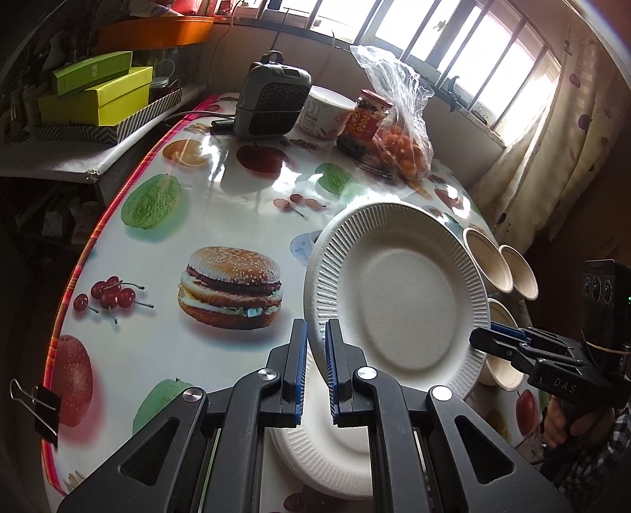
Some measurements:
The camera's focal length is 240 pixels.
Out of the spot at pixel (x=185, y=379) and the spot at pixel (x=384, y=77), which one is the farther away? Answer in JSON. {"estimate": "spot at pixel (x=384, y=77)"}
What's the camera's distance to the spot at pixel (x=288, y=165), in mm? Answer in JSON. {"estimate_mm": 347}
Order the spot at pixel (x=299, y=315) and the spot at pixel (x=507, y=305) by distance to the camera: which is closest? Answer in JSON. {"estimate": "spot at pixel (x=299, y=315)"}
Say the depth of the spot at pixel (x=346, y=435). Answer in mm. Answer in JSON. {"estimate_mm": 162}
Quick check: how far is the spot at pixel (x=288, y=165) from the spot at pixel (x=384, y=77), in mm? Answer in JSON. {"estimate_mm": 305}
